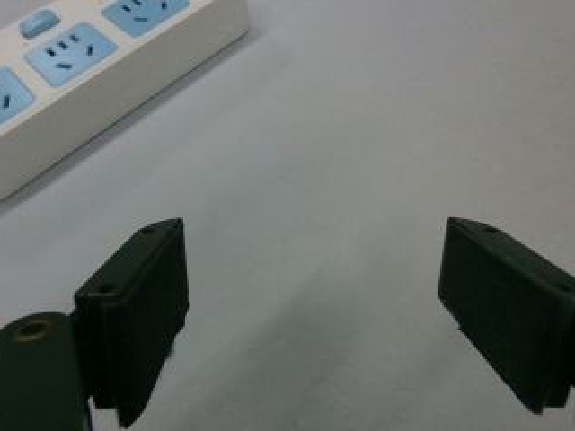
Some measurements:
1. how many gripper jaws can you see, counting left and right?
Two jaws.
2. Camera-wise, point [176, 49] or point [85, 243], which is closer?
point [85, 243]
3. What's the range from the camera to the power strip at [56, 81]? Roughly is fine.
approximately 7 inches
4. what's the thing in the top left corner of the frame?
It's a white power strip with light blue sockets.
5. i need the depth for point [568, 225]
Roughly is fine.
approximately 6 inches
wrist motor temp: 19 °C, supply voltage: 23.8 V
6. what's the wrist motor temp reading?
The wrist motor temp reads 19 °C.
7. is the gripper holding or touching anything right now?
No, the jaws are open with nothing between them.
